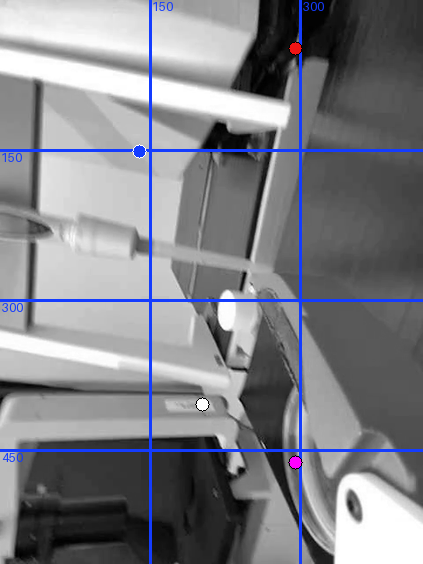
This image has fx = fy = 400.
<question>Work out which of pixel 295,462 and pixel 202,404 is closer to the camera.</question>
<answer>pixel 295,462</answer>
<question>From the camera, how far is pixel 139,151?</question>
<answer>55.8 centimetres</answer>
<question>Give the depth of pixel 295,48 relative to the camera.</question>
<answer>36.0 centimetres</answer>
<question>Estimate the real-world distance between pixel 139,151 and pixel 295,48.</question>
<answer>26.6 centimetres</answer>
